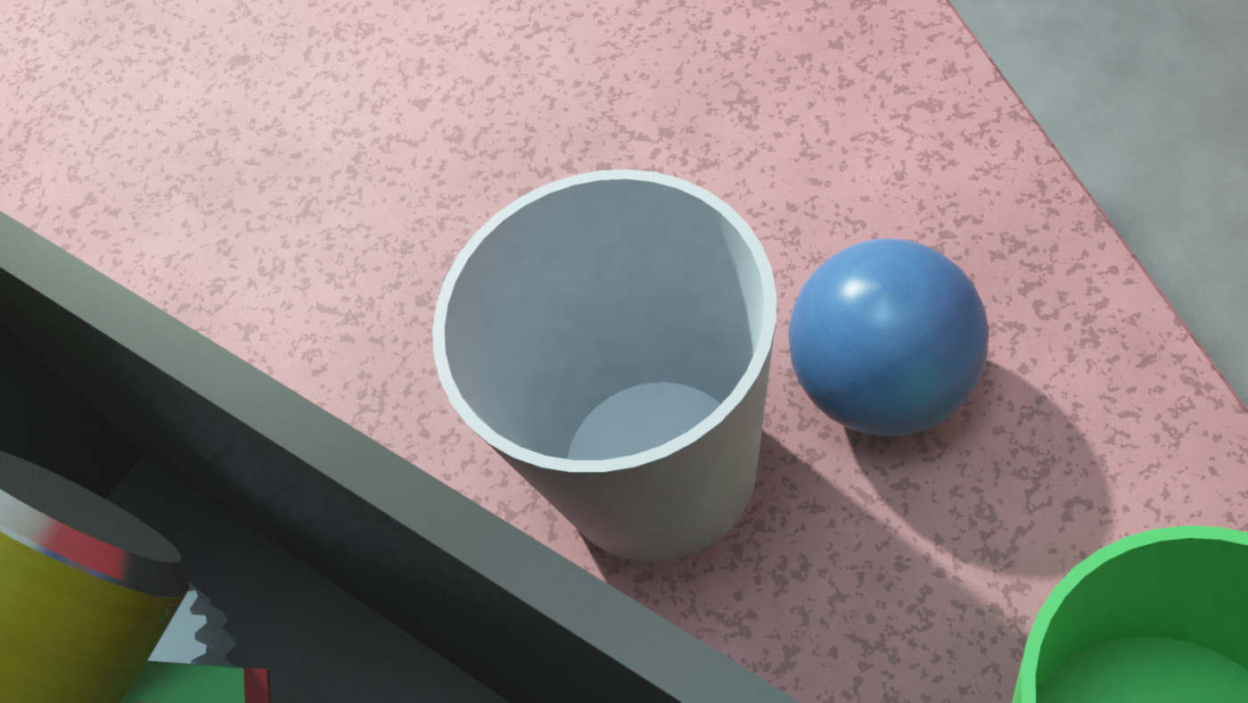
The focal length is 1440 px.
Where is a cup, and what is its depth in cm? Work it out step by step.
Pixel: (617, 355)
Edges: (494, 216), (757, 466)
Span in pixels = √((757 − 494)² + (466 − 216)²) = 363 px
Actual span ≈ 9.9 cm
Depth = focal length × actual span / span in pixels = 1440 × 9.9 / 363 = 39.3 cm
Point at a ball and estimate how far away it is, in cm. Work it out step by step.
Pixel: (888, 337)
Edges: (789, 329), (988, 345)
Span in pixels = √((988 − 789)² + (345 − 329)²) = 200 px
Actual span ≈ 5.5 cm
Depth = focal length × actual span / span in pixels = 1440 × 5.5 / 200 = 39.6 cm
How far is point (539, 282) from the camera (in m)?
0.398
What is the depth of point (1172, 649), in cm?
38.2
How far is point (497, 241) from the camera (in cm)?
37.8
